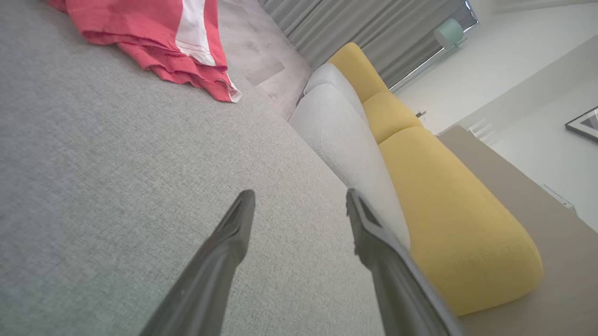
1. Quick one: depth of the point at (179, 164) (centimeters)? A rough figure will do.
Roughly 18 centimeters.
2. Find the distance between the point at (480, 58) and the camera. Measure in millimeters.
Looks like 2213 millimeters.
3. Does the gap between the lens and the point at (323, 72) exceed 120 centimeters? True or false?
True.
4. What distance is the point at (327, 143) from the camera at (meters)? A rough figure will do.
Around 0.68 meters.
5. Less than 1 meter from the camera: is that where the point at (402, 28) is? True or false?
False.
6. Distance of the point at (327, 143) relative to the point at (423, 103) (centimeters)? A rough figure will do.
222 centimeters or so.
